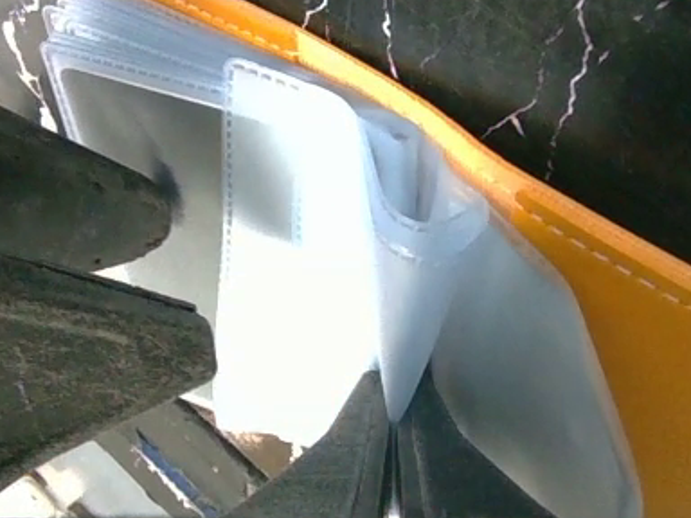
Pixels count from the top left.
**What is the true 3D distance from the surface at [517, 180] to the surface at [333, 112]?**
About 2.9cm.

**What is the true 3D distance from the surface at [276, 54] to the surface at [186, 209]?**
About 3.4cm.

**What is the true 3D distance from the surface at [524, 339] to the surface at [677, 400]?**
About 2.1cm.

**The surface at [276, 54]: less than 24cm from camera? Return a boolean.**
True

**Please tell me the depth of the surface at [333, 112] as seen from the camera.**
About 11.1cm.

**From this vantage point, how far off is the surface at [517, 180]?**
About 9.8cm.

